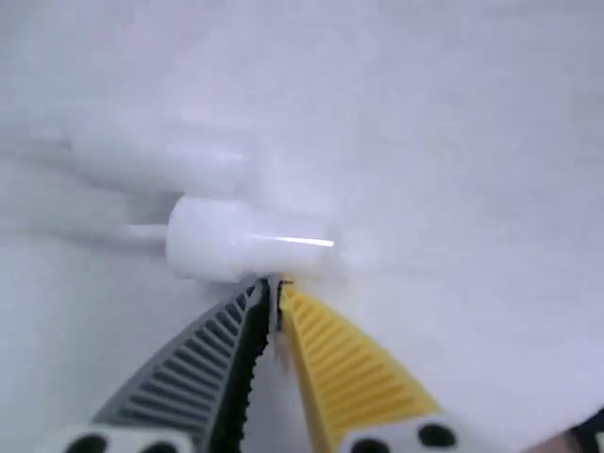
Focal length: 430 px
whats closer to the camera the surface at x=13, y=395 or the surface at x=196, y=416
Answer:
The surface at x=196, y=416.
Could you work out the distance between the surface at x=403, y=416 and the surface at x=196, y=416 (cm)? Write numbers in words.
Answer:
Four centimetres.
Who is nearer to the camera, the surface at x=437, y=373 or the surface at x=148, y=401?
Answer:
The surface at x=148, y=401.
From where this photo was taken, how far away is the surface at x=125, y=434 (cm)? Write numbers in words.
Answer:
Seven centimetres.
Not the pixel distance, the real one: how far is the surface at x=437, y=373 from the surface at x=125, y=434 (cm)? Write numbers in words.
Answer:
Eleven centimetres.
